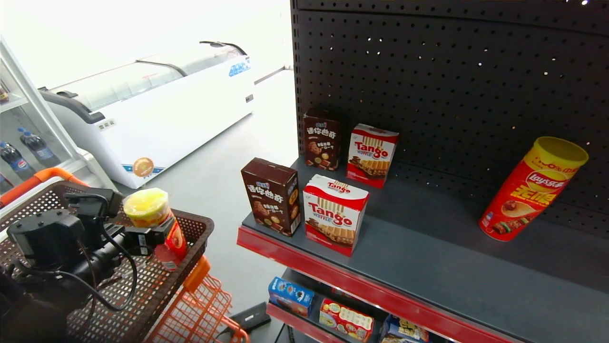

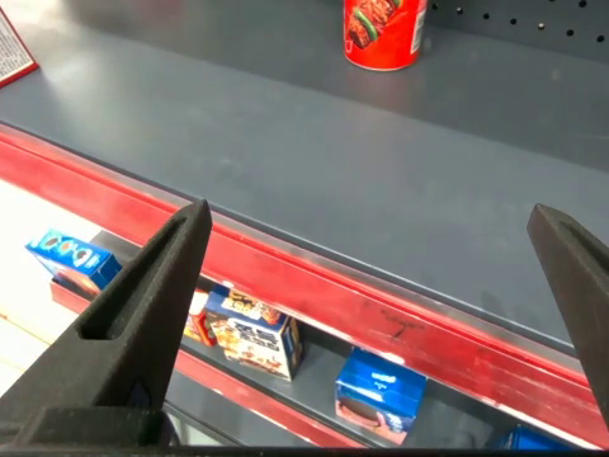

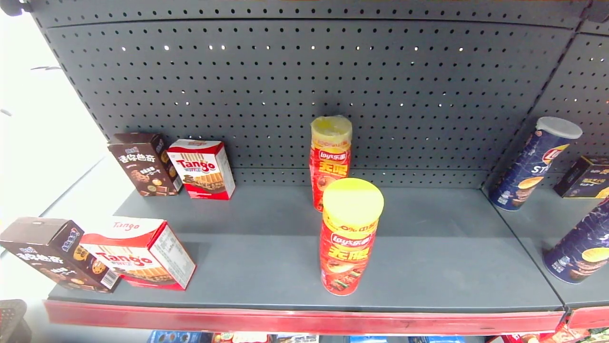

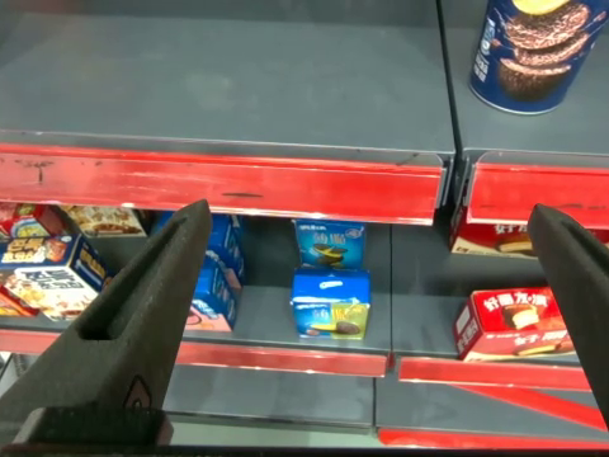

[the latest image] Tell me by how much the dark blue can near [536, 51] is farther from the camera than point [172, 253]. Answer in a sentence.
The dark blue can near [536, 51] sits deeper in the scene than point [172, 253], by 6.1 inches.

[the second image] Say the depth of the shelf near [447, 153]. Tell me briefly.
The shelf near [447, 153] sits 12.2 inches from the camera.

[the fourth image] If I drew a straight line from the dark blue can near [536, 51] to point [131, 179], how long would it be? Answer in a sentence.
The direct distance between the dark blue can near [536, 51] and point [131, 179] works out to 11.1 inches.

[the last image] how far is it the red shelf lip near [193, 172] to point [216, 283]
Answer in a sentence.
The estimated distance from point [216, 283] to the red shelf lip near [193, 172] is 10.7 inches.

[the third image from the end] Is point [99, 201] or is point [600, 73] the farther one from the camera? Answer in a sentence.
Out of point [99, 201] and point [600, 73], the one further from the camera is point [600, 73].

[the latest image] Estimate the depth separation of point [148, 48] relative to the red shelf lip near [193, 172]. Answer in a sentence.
The camera's distance to point [148, 48] is greater than its distance to the red shelf lip near [193, 172] by 2.1 inches.

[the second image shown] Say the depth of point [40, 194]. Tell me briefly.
The z-distance from the camera to point [40, 194] is 13.6 inches.

